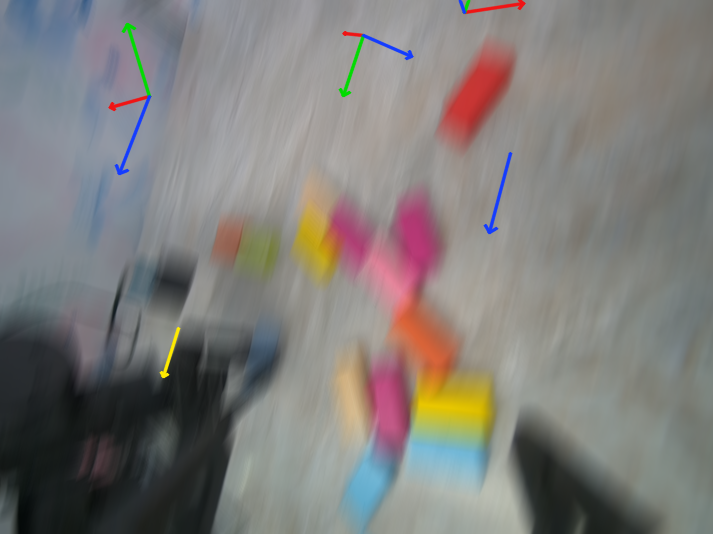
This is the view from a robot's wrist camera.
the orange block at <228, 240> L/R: Left.
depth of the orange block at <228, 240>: 41.3 centimetres.
